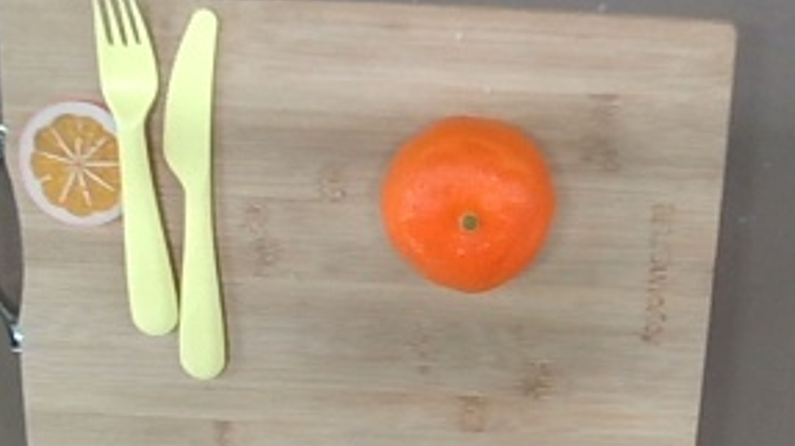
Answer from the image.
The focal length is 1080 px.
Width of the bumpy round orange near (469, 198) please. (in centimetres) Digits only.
7.2
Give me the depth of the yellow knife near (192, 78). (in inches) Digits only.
19.1
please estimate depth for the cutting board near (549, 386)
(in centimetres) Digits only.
52.4
